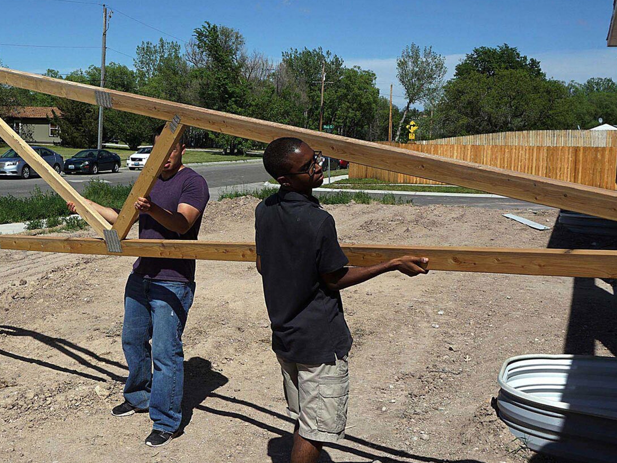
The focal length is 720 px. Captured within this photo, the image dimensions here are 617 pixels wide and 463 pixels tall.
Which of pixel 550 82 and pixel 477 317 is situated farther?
pixel 550 82

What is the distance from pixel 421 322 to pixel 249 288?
2.18 m

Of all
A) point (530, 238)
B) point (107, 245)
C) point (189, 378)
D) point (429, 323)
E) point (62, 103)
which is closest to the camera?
point (107, 245)

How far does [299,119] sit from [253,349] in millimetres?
66152

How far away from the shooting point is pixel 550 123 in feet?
232

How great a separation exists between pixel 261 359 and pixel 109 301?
2.60 m

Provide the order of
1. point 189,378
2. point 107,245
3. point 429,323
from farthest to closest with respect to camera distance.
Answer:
point 429,323 > point 189,378 > point 107,245

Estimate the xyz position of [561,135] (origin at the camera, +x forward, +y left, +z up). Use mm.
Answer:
(38614, -13210, 5026)

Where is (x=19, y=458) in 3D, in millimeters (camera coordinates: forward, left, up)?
(4352, 1788, -1403)

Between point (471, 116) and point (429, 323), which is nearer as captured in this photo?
point (429, 323)

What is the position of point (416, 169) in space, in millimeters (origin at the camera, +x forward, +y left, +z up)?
(3194, -472, 270)

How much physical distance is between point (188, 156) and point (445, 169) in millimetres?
58049

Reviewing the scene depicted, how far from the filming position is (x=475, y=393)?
558cm

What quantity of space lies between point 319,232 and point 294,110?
230ft

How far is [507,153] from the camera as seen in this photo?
1315 inches

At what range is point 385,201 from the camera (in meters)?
20.5

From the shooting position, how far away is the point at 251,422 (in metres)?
5.00

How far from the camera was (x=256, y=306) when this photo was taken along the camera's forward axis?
788 cm

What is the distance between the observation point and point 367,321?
749 cm

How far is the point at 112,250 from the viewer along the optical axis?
435cm

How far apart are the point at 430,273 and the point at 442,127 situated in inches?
2451

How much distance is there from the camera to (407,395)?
18.2 ft

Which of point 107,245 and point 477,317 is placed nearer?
point 107,245
